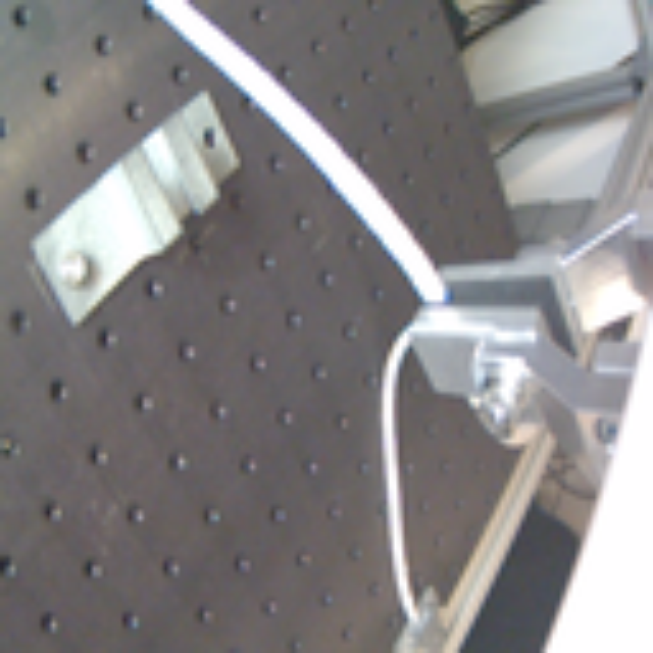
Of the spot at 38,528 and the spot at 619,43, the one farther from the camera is the spot at 619,43.
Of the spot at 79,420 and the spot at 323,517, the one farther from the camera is the spot at 323,517.
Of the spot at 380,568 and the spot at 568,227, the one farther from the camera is the spot at 568,227.
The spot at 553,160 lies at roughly 915 mm from the camera.
